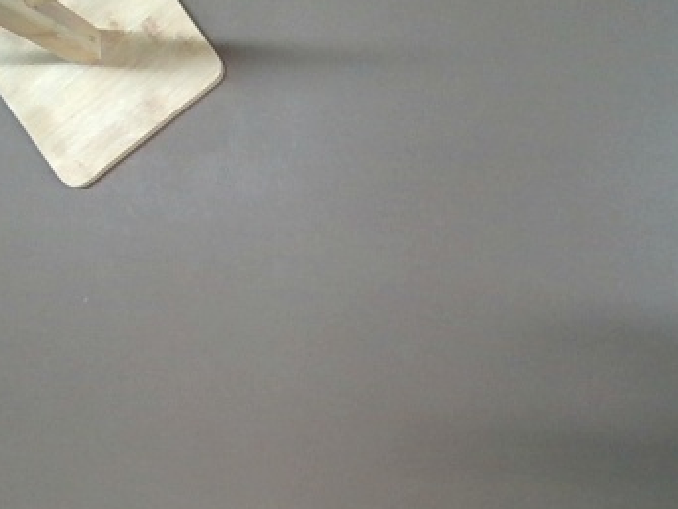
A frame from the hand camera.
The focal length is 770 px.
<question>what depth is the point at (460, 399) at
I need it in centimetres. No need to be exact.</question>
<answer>61 centimetres</answer>
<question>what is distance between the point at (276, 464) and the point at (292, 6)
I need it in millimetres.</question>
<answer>363 millimetres</answer>
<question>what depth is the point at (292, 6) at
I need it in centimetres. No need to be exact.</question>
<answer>61 centimetres</answer>
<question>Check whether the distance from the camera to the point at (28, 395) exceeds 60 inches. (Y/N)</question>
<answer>N</answer>
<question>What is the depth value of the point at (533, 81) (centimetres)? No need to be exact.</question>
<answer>60 centimetres</answer>
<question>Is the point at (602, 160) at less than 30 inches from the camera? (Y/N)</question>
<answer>Y</answer>
